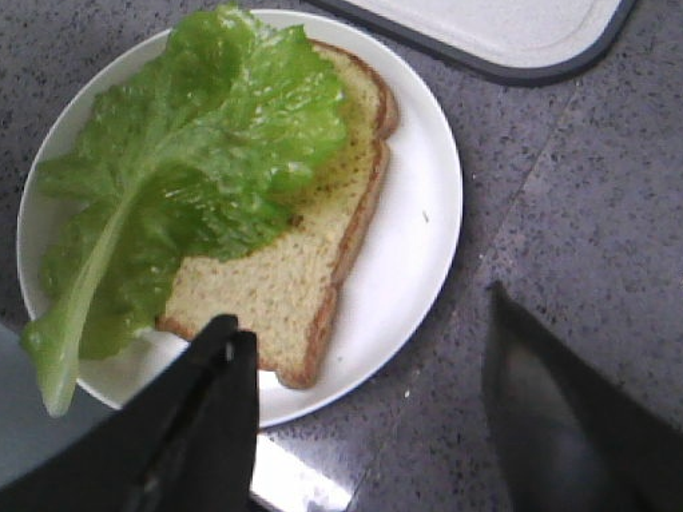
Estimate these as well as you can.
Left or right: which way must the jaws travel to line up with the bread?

left

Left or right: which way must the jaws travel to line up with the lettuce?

left

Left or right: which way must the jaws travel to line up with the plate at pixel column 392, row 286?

right

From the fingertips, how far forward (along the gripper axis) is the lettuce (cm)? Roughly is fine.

14

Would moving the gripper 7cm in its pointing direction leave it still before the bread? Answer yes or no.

Yes.

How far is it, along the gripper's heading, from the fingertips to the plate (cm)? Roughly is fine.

13

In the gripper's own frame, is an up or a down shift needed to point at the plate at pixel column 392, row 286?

down

